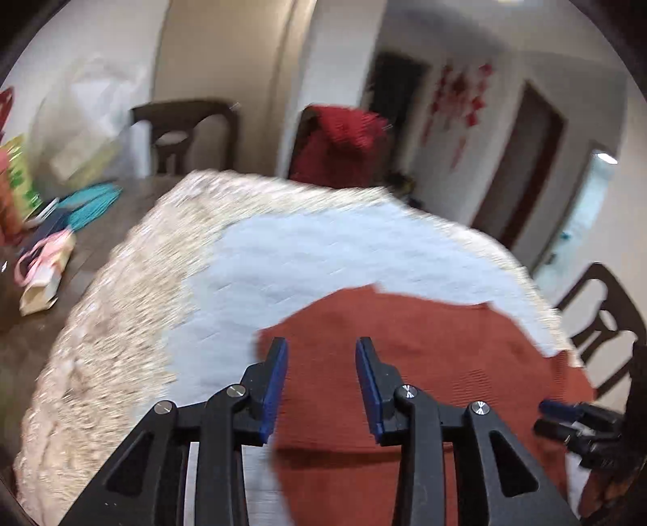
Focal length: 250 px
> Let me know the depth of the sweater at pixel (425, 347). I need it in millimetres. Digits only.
223
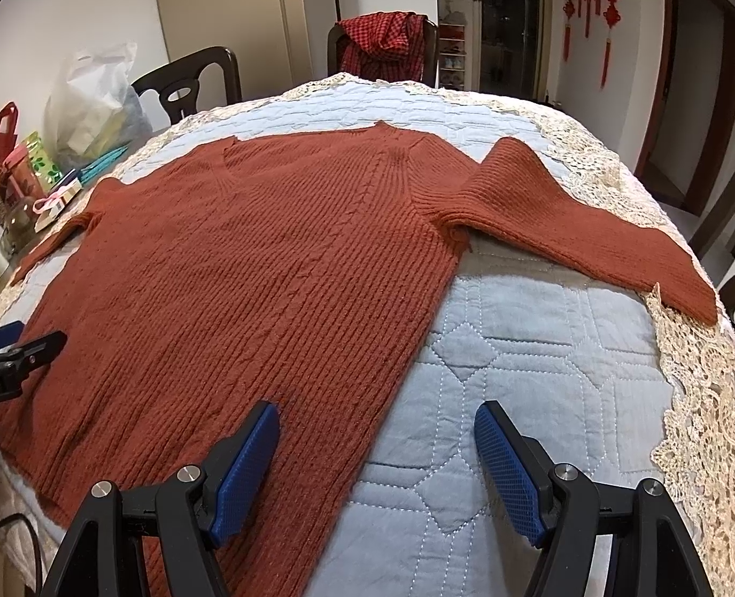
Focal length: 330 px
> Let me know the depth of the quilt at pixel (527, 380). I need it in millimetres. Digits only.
124
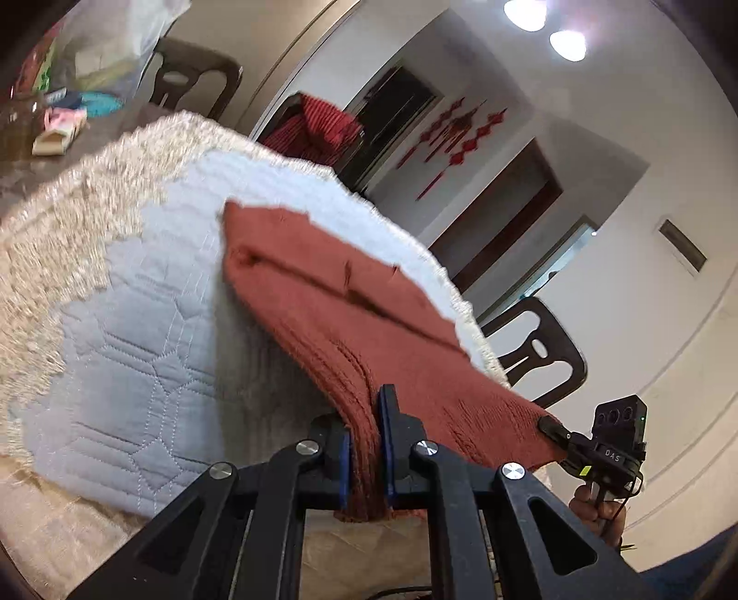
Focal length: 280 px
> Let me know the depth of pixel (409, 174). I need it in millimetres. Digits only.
2981
